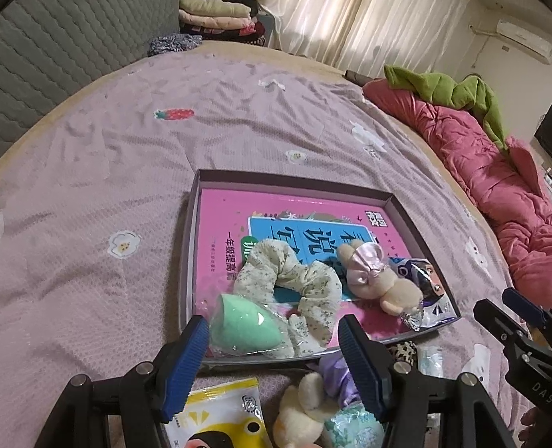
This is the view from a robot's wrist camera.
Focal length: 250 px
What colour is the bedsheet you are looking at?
The bedsheet is a greyish mauve.
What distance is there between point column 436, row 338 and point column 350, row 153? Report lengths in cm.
approx. 36.9 cm
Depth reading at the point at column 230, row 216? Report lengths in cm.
approx. 28.6 cm
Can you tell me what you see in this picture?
I see a bed by a window with an open box holding soft toys and a pink item, and more toys and a packet in front of it near my black gripper.
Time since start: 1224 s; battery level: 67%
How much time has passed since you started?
1224 s have passed since I started.
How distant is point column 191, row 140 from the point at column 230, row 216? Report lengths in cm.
approx. 17.1 cm
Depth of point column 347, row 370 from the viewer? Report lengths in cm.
approx. 11.9 cm
